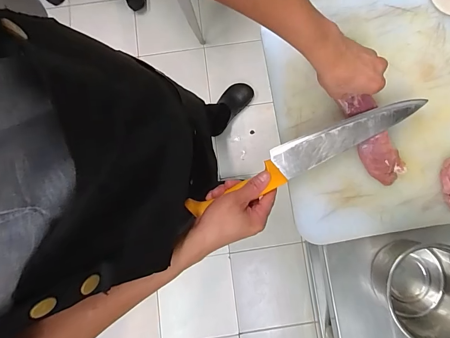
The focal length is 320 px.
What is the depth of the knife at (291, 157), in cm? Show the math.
Edges: (193, 215), (413, 99)
Actual size across the line of sight ≈ 35.4 cm
Apparent size = sqrt((413 - 193)^2 + (215 - 99)^2) = 249 px
Depth = focal length * actual size / apparent size = 320 * 35.4 / 249 = 45.5 cm
